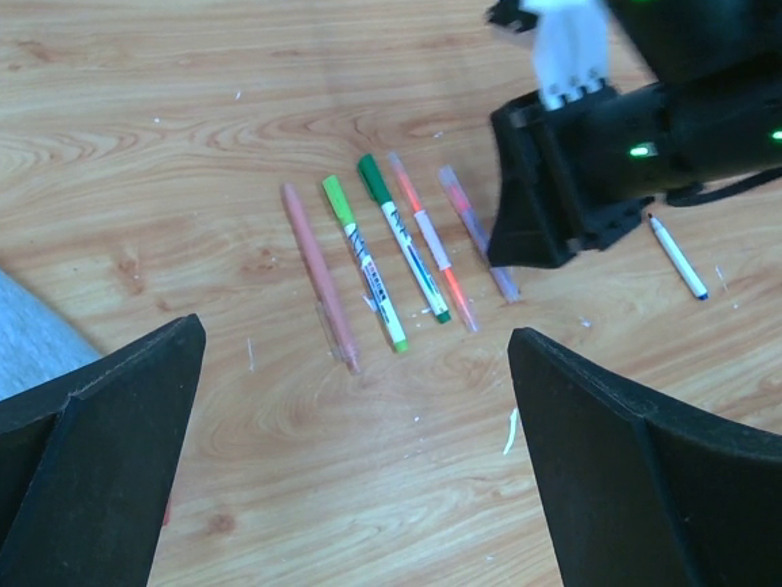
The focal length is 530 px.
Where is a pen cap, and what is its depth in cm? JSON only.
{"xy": [367, 170], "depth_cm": 40.7}
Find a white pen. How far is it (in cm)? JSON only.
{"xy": [660, 231], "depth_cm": 46.5}
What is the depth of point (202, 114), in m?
0.397
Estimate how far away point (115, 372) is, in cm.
10.2
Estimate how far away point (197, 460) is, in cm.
32.9
